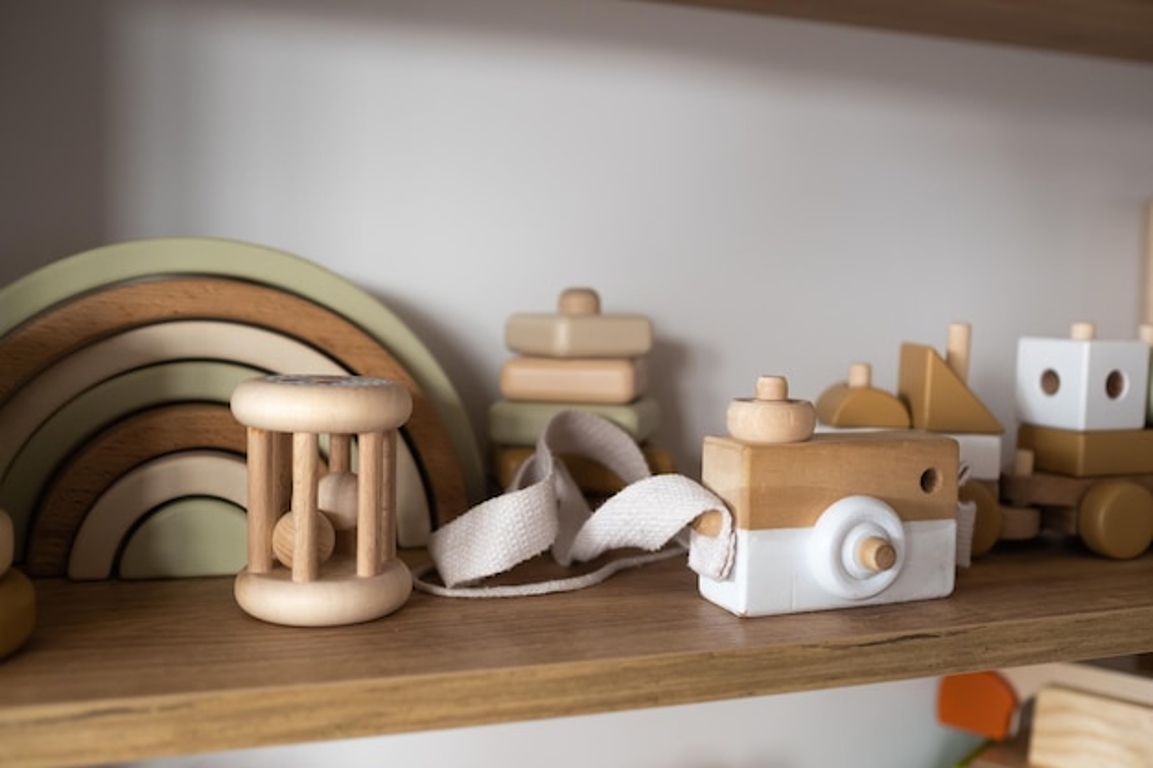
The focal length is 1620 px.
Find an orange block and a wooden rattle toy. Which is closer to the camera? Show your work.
Orange block: pixel (978, 704), depth: about 84.2 cm
Wooden rattle toy: pixel (325, 509), depth: about 62.1 cm
Compare the depths: 62.1 < 84.2
Closer: wooden rattle toy
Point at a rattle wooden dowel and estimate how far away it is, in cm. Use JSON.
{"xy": [306, 507], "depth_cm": 59.1}
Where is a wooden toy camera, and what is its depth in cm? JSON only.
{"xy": [829, 511], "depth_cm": 63.1}
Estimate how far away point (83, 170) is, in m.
0.715
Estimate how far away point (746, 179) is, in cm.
82.5
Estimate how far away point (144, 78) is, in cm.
72.0
